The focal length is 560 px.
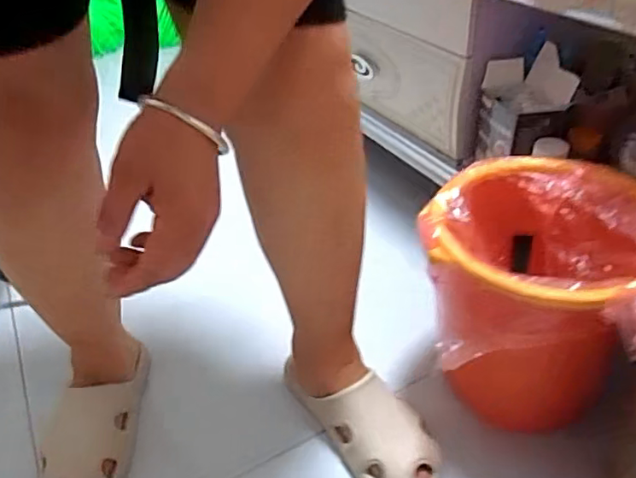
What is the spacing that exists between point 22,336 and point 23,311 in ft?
0.149

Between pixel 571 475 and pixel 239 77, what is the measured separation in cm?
56.7

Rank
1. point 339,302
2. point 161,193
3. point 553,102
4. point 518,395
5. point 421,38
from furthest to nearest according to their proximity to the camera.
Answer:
point 421,38 → point 553,102 → point 518,395 → point 339,302 → point 161,193

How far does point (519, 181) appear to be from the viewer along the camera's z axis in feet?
2.330

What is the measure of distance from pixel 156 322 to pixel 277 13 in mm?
589

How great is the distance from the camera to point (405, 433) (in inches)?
26.06

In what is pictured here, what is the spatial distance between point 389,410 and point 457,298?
0.168 meters

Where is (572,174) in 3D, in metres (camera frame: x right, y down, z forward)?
(0.306, -0.077, 0.679)

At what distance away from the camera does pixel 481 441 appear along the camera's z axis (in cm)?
72.1

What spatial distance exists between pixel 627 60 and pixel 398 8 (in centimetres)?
38.1

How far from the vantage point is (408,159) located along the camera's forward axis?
3.443 ft

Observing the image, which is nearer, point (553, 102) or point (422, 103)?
point (553, 102)

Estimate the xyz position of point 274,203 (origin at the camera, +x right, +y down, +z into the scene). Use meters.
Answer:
(-0.041, -0.033, 0.519)

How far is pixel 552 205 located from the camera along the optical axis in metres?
0.688

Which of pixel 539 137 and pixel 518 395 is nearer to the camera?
pixel 518 395

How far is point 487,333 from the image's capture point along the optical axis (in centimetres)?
58.5

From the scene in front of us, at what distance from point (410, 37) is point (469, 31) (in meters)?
0.119

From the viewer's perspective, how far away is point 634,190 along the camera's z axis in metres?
0.647

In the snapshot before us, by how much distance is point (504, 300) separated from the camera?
22.45 inches

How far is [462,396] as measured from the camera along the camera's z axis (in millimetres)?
784

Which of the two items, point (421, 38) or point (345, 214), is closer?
point (345, 214)

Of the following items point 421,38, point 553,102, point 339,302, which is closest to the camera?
point 339,302

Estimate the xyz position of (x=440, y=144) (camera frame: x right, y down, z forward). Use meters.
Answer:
(0.212, -0.165, 0.974)
